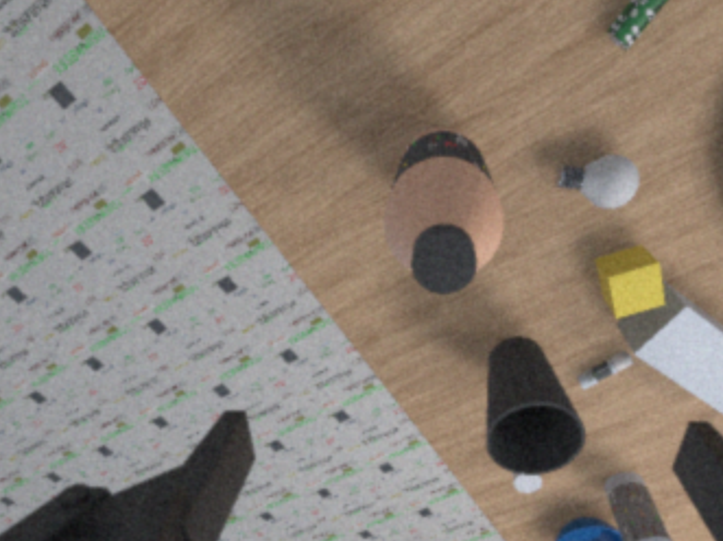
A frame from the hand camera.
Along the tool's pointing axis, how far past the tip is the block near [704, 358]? 24.6 cm forward.
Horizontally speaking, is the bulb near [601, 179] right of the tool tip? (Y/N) Y
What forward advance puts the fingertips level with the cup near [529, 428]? Estimated 23.5 cm.
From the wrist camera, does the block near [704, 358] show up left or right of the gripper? Looks like right.
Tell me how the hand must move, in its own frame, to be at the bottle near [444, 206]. Travel 0.3 cm left, 1.8 cm up and 14.5 cm forward.
